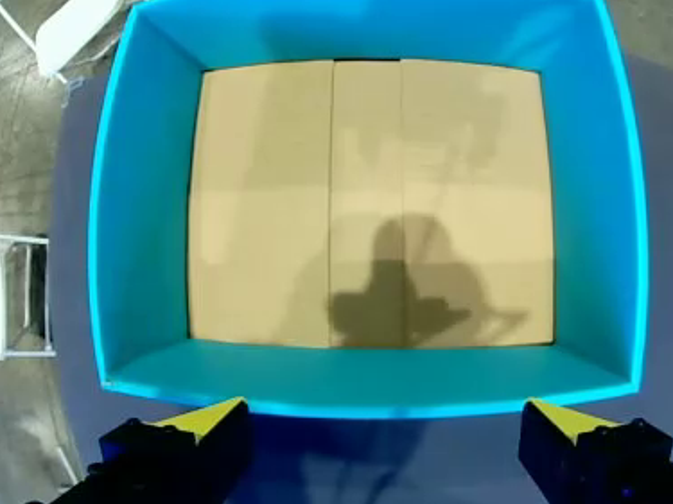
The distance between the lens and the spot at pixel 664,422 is 29.1 cm.
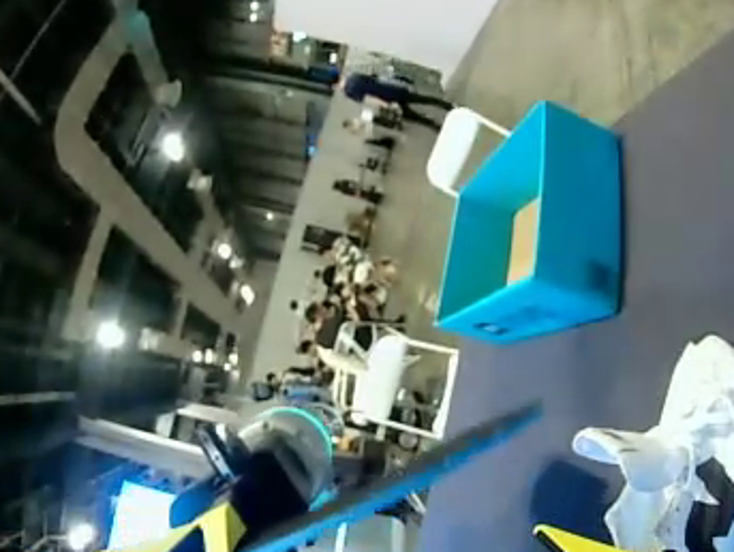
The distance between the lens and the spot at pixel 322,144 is 725.3 cm.
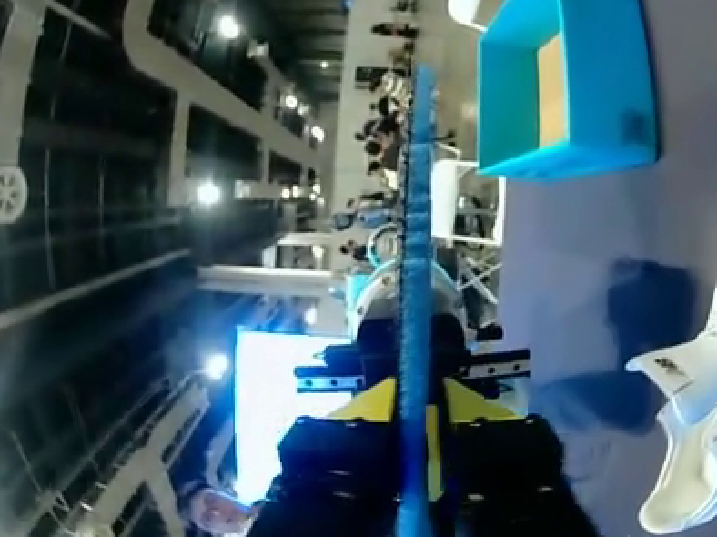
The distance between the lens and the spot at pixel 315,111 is 678.0 cm.
